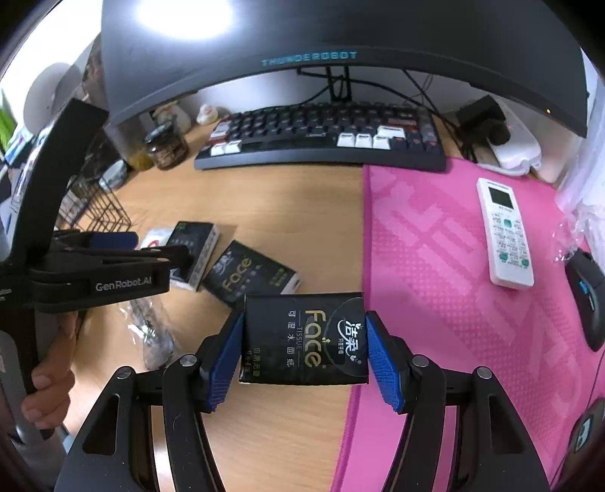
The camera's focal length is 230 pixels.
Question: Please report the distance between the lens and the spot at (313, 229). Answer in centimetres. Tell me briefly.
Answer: The spot at (313, 229) has a depth from the camera of 19.3 centimetres.

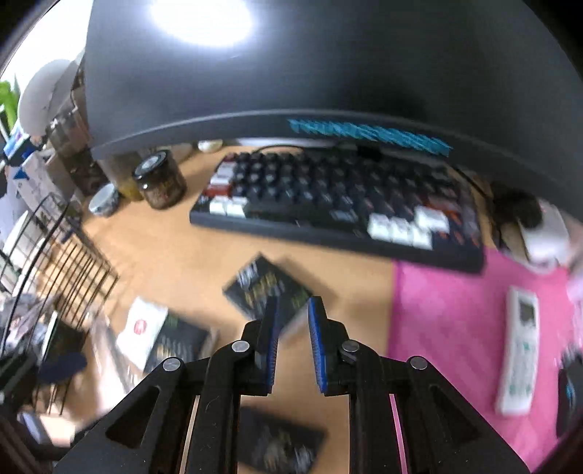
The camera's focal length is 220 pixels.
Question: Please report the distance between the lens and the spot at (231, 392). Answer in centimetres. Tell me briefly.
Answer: The spot at (231, 392) has a depth from the camera of 5.3 centimetres.

